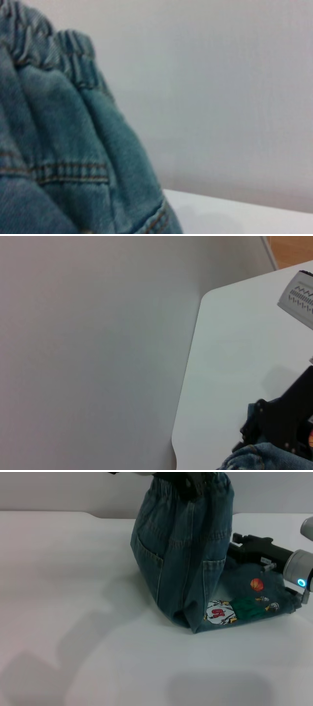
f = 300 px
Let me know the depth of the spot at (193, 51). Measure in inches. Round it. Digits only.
12
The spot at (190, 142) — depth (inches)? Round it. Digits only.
15
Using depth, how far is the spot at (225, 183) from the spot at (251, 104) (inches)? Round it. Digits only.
5
